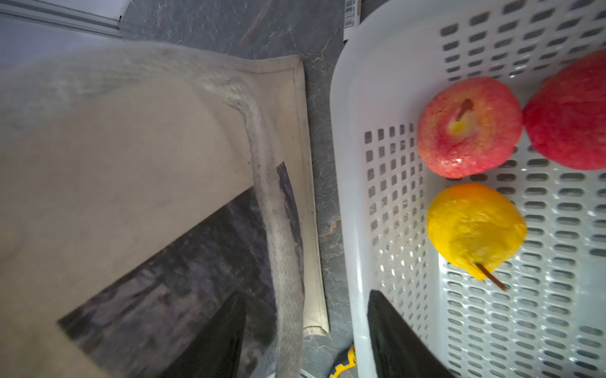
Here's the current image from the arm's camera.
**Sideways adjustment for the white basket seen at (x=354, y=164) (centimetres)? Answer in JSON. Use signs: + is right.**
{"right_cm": 3}

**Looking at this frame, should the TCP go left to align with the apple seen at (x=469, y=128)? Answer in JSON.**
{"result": false}

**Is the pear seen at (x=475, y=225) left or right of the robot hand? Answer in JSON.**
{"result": "right"}

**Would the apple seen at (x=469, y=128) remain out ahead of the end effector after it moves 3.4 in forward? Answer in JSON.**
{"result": false}

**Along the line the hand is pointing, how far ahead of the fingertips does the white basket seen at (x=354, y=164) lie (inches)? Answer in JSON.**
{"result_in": 2}

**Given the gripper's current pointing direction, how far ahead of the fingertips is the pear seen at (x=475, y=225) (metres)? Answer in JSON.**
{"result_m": 0.04}

